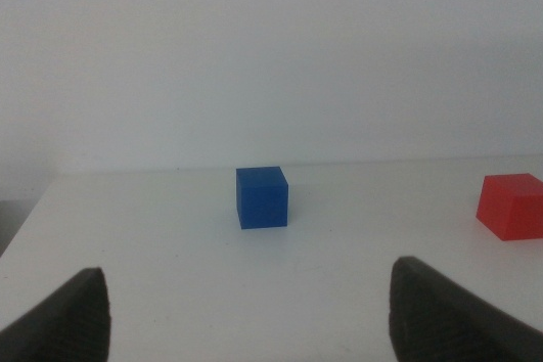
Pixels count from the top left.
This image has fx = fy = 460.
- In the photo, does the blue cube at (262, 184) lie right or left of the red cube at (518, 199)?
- Left.
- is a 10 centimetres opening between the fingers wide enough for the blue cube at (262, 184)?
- Yes.
